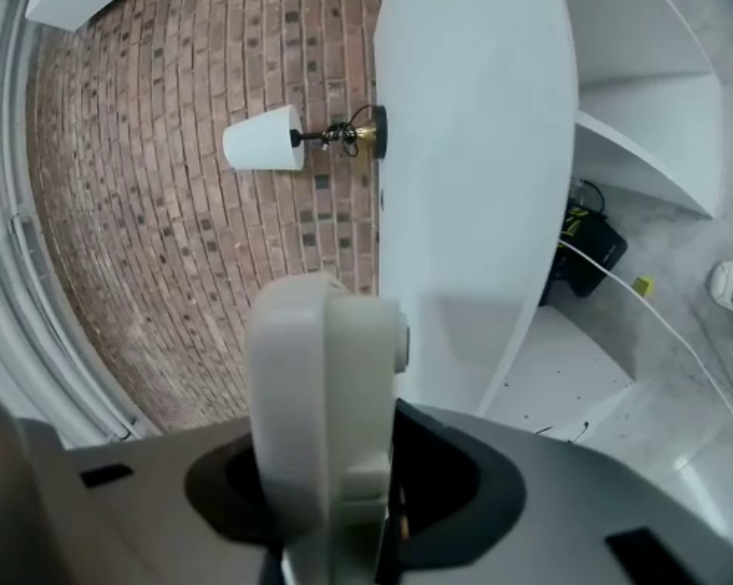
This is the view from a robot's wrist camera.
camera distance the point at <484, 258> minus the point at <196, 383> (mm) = -785
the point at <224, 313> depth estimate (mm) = 776
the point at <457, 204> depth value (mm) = 198
